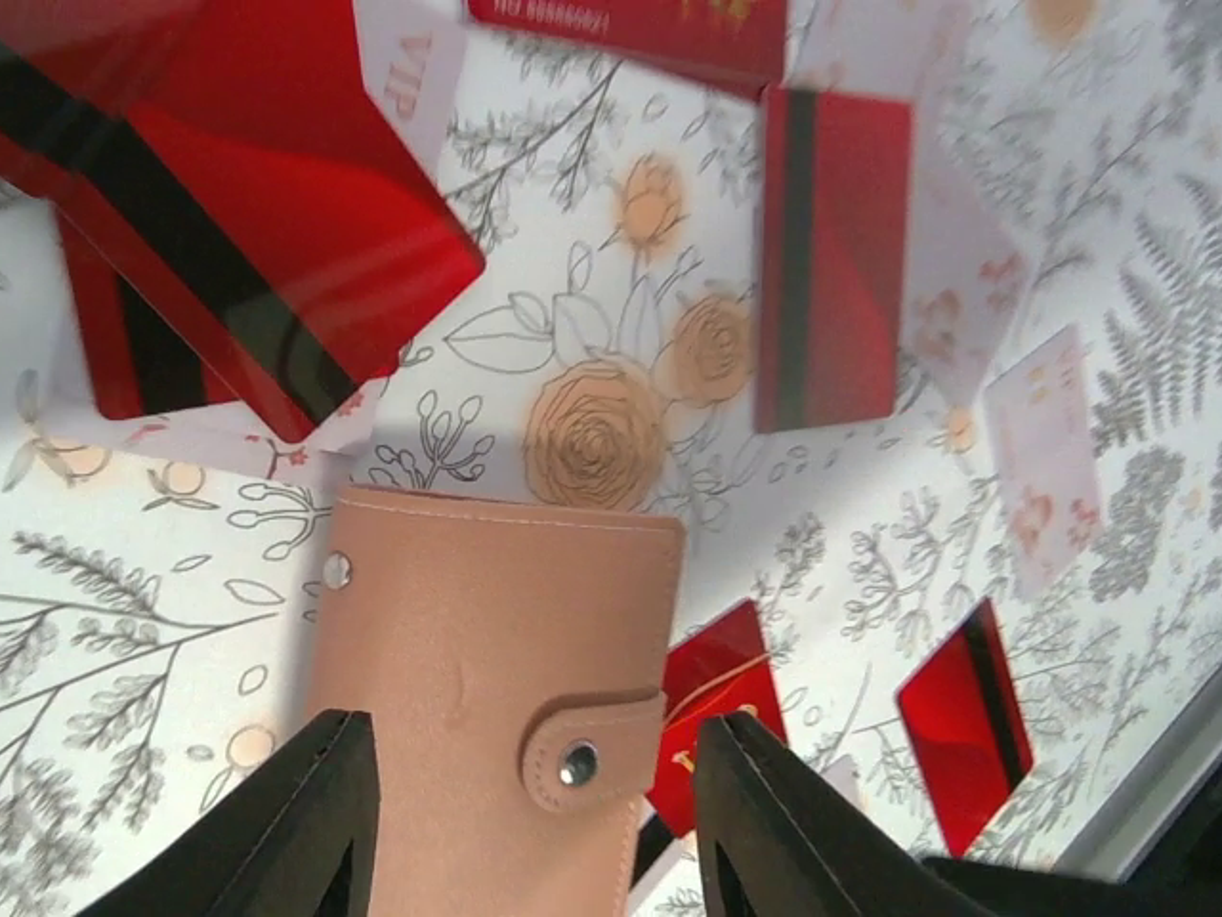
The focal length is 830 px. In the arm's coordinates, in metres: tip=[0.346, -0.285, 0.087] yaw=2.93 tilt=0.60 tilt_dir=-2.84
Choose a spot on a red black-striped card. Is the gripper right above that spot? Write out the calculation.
Red black-striped card: pixel (266, 214)
Where the gripper would land: (356, 599)
Error right in the picture ≈ -0.010 m
Error up in the picture ≈ 0.069 m
Picture right, in the arm's axes = (cos(yaw), sin(yaw)) = (cos(2.93), sin(2.93)) = (-0.978, 0.210)
Picture up, in the arm's axes = (-sin(yaw), cos(yaw)) = (-0.210, -0.978)
Move = error right * picture right + error up * picture up = -0.010 * (-0.978, 0.210) + 0.069 * (-0.210, -0.978) = (-0.005, -0.070) m
Target = tip + move = (0.346, -0.285) + (-0.005, -0.070) = (0.341, -0.355) m
Distance to move = sqrt((-0.005)^2 + (-0.070)^2) = 0.070 m
Lined up (within 0.02 m)? 0.070 >= 0.02, so no
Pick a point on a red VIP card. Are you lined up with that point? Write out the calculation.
Red VIP card: pixel (839, 138)
Where the gripper would land: (356, 599)
Error right in the picture ≈ 0.138 m
Error up in the picture ≈ 0.096 m
Picture right, in the arm's axes = (cos(yaw), sin(yaw)) = (cos(2.93), sin(2.93)) = (-0.978, 0.210)
Picture up, in the arm's axes = (-sin(yaw), cos(yaw)) = (-0.210, -0.978)
Move = error right * picture right + error up * picture up = 0.138 * (-0.978, 0.210) + 0.096 * (-0.210, -0.978) = (-0.155, -0.065) m
Target = tip + move = (0.346, -0.285) + (-0.155, -0.065) = (0.191, -0.350) m
Distance to move = sqrt((-0.155)^2 + (-0.065)^2) = 0.168 m
Lined up (within 0.02 m)? 0.168 >= 0.02, so no
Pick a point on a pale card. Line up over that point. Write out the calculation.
Pale card: pixel (1035, 396)
Where the gripper would land: (356, 599)
Error right in the picture ≈ 0.239 m
Error up in the picture ≈ 0.024 m
Picture right, in the arm's axes = (cos(yaw), sin(yaw)) = (cos(2.93), sin(2.93)) = (-0.978, 0.210)
Picture up, in the arm's axes = (-sin(yaw), cos(yaw)) = (-0.210, -0.978)
Move = error right * picture right + error up * picture up = 0.239 * (-0.978, 0.210) + 0.024 * (-0.210, -0.978) = (-0.239, 0.027) m
Target = tip + move = (0.346, -0.285) + (-0.239, 0.027) = (0.107, -0.258) m
Distance to move = sqrt((-0.239)^2 + 0.027^2) = 0.241 m
Lined up to begin with (within 0.02 m)? 0.241 >= 0.02, so no
